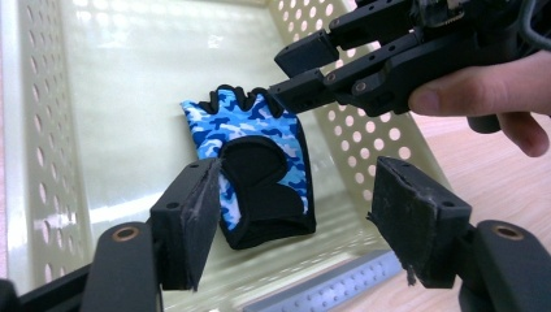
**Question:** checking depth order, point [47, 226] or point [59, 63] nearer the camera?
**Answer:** Point [47, 226].

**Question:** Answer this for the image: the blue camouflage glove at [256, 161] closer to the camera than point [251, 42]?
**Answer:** Yes.

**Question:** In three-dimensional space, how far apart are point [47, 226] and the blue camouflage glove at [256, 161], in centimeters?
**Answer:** 12.0 cm.

